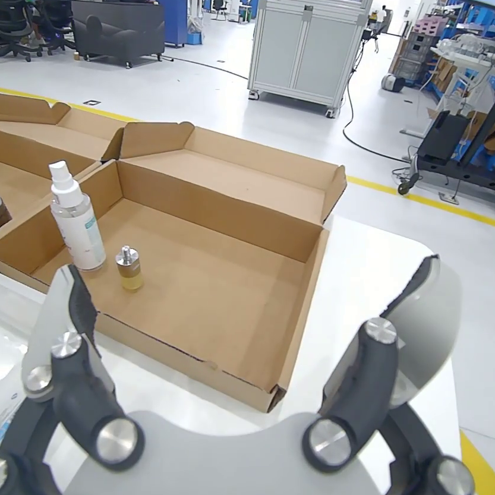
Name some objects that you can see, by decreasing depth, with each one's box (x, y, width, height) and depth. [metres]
- cardboard box: [433, 58, 23, 35], 3.171 m
- small glass bottle: [116, 245, 28, 47], 0.311 m
- white spray bottle: [49, 160, 57, 111], 0.294 m

